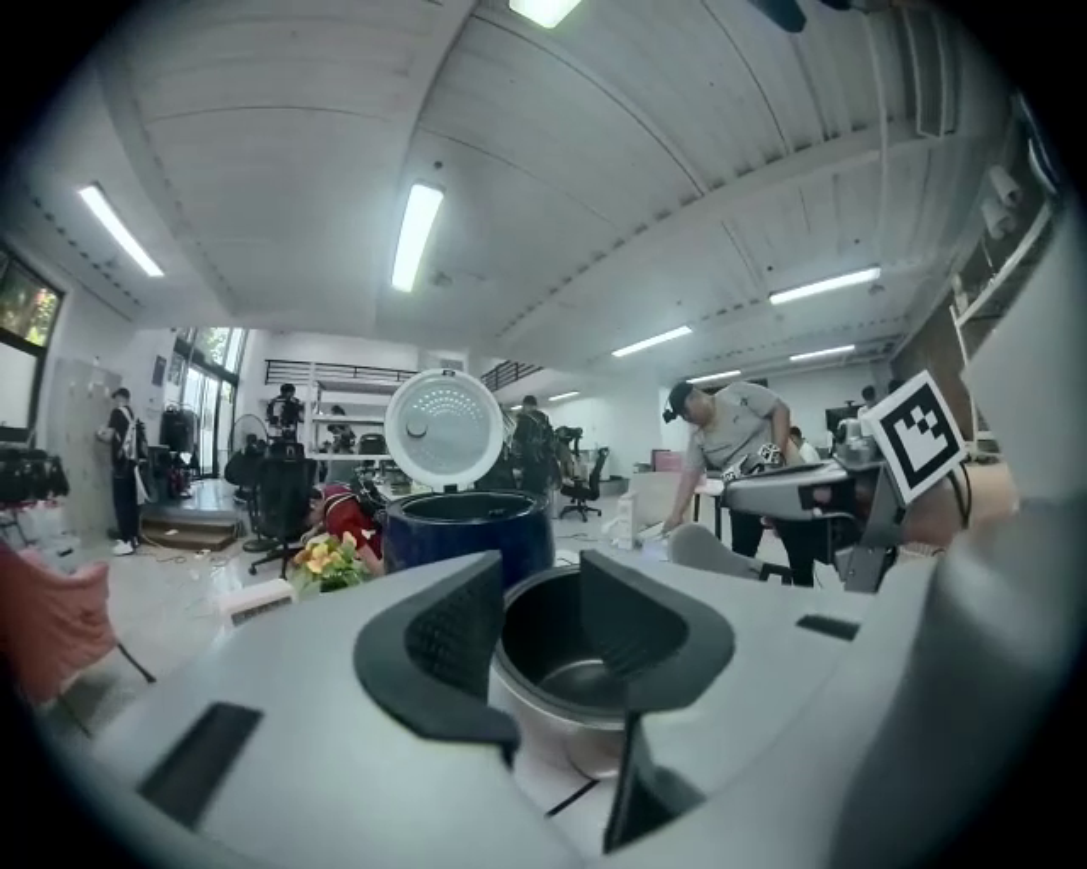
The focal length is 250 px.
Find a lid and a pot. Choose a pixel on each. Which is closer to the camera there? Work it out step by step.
Lid: at (444, 421), depth ≈ 55.3 cm
Pot: at (435, 527), depth ≈ 31.3 cm
Comparison: 31.3 < 55.3
Closer to the camera: pot
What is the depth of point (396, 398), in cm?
48.7
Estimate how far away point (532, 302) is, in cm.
307.5
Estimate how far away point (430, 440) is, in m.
0.530
